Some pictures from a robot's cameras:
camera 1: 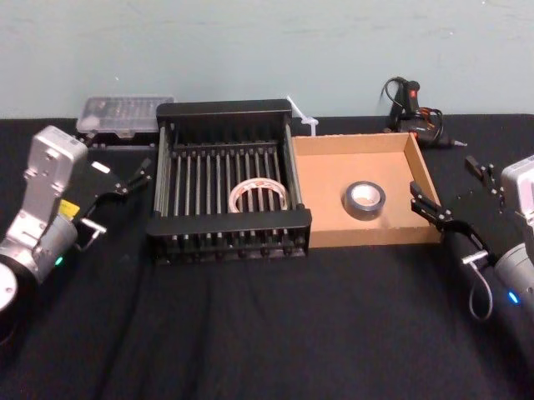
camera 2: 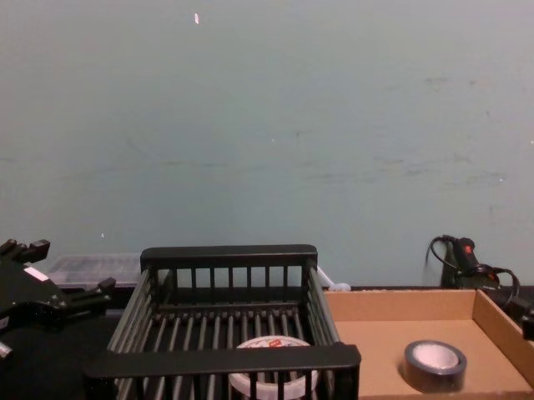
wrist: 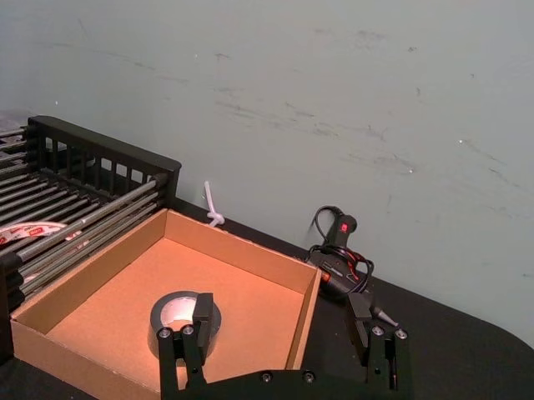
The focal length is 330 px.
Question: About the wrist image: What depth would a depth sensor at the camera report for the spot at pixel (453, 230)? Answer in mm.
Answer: 402 mm

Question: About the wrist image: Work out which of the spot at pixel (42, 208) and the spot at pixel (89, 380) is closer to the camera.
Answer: the spot at pixel (89, 380)

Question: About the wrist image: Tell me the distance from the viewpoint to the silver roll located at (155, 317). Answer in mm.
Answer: 272 mm

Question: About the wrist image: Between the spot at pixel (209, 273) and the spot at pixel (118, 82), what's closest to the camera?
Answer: the spot at pixel (209, 273)

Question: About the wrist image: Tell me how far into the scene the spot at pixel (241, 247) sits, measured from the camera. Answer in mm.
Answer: 381 mm

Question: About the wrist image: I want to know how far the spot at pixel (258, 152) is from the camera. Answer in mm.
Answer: 446 mm

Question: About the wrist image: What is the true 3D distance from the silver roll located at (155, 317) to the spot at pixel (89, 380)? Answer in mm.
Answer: 64 mm

